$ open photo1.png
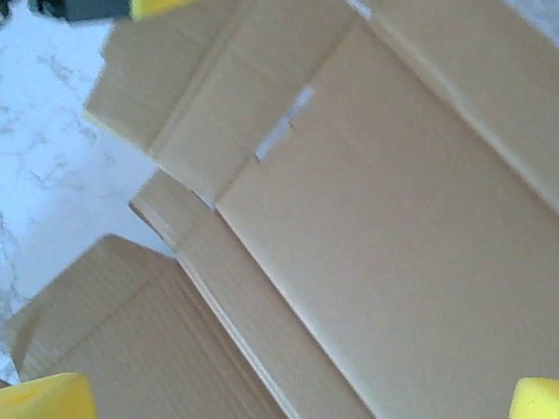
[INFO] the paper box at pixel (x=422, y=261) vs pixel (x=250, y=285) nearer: The paper box at pixel (x=422, y=261).
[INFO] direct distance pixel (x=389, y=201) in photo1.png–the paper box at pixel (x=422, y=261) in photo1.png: 3.7 centimetres.
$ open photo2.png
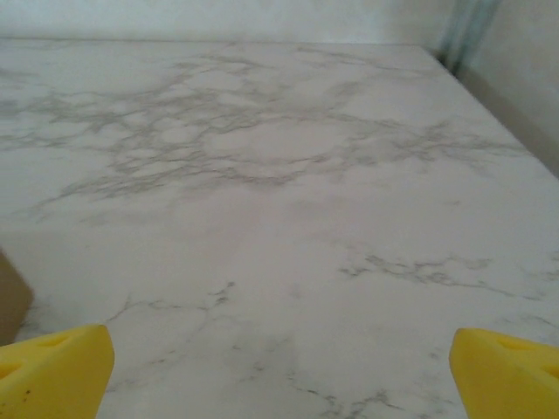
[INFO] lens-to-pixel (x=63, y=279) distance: 18.6 centimetres.
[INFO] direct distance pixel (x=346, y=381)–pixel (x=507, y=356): 10.1 centimetres.
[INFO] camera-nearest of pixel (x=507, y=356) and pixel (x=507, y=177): Pixel (x=507, y=356).
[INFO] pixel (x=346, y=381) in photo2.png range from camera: 16.0 centimetres.
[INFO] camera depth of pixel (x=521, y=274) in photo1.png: 23.7 centimetres.
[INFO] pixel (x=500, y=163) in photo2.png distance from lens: 28.8 centimetres.
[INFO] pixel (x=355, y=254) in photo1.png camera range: 27.9 centimetres.
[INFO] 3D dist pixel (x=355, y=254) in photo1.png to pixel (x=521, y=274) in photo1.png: 9.0 centimetres.
